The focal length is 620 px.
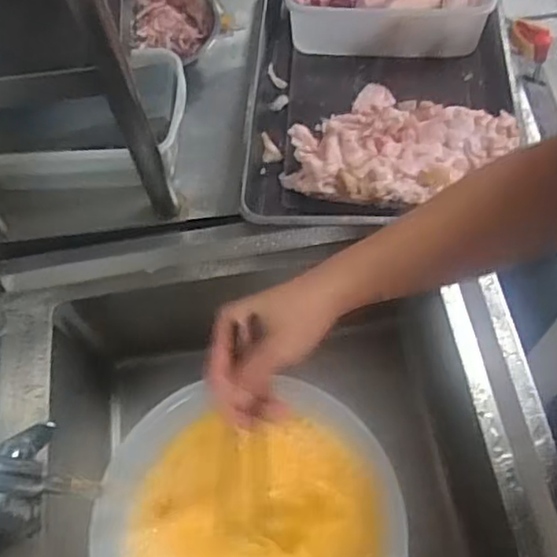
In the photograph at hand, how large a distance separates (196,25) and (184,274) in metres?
0.488

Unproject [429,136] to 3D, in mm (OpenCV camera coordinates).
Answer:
(218, -205, 888)

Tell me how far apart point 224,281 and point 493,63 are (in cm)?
57.1

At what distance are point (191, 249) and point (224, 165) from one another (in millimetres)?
177

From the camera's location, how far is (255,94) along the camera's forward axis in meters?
0.999

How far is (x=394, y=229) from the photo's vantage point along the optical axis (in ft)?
1.778

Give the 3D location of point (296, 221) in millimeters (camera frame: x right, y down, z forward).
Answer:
(24, -77, 827)

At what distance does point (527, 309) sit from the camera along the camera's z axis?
0.956 metres

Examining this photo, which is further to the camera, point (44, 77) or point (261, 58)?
point (261, 58)

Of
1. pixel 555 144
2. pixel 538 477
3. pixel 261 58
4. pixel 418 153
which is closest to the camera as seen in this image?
pixel 555 144

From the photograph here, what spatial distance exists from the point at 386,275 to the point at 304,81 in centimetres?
59.2

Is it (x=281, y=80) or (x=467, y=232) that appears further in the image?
(x=281, y=80)

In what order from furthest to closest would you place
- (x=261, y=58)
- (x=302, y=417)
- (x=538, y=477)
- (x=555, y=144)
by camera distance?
(x=261, y=58), (x=538, y=477), (x=302, y=417), (x=555, y=144)

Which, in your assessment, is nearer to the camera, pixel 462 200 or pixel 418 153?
pixel 462 200

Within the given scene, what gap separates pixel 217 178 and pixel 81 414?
1.483 ft

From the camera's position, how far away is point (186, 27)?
41.70 inches

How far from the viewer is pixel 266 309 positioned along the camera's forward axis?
0.527m

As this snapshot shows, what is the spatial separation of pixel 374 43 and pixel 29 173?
23.07 inches

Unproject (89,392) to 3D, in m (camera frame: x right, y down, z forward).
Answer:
(-0.314, 0.189, 1.044)

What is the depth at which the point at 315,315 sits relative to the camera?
1.739 ft

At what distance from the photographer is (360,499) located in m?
0.572

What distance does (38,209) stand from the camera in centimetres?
92.2

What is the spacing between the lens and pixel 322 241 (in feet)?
2.863
